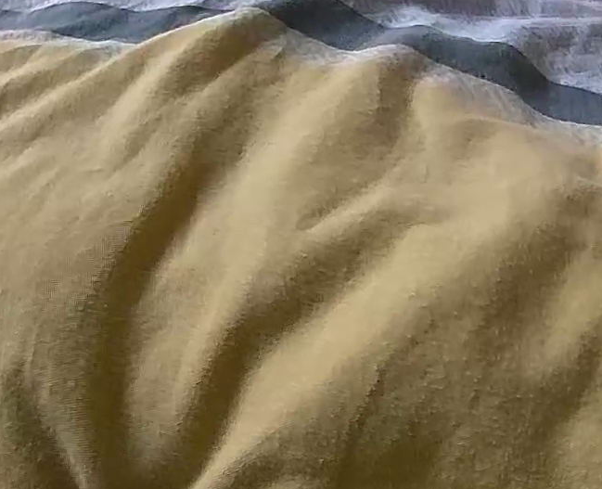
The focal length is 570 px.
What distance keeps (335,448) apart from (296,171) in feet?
0.222

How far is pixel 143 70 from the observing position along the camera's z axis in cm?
16.5

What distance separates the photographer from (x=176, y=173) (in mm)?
136

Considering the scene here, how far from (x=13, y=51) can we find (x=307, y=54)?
114 millimetres

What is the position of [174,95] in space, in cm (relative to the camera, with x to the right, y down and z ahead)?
(-3.7, -4.4, 15.9)

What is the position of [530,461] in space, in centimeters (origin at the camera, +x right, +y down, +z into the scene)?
(4.0, 3.7, 8.9)

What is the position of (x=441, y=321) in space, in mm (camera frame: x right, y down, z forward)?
(26, 14, 103)

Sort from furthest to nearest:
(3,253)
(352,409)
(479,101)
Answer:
(479,101)
(3,253)
(352,409)

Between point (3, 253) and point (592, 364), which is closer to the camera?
point (592, 364)

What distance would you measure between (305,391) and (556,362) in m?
0.048

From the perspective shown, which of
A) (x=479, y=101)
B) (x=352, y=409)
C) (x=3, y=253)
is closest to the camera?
(x=352, y=409)

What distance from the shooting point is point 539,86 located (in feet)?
0.584

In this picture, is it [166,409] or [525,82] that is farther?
[525,82]

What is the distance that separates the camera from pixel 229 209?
0.417 ft

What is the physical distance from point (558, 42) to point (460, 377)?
17.2cm

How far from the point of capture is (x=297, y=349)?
10.3cm

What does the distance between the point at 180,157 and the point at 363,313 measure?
64 mm

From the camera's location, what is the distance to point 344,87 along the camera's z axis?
16.0cm

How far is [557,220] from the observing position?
0.395ft

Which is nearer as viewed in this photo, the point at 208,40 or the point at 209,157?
the point at 209,157

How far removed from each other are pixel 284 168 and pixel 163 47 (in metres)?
0.070

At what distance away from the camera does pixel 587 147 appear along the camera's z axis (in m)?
0.153

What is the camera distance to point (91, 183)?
13.5 centimetres
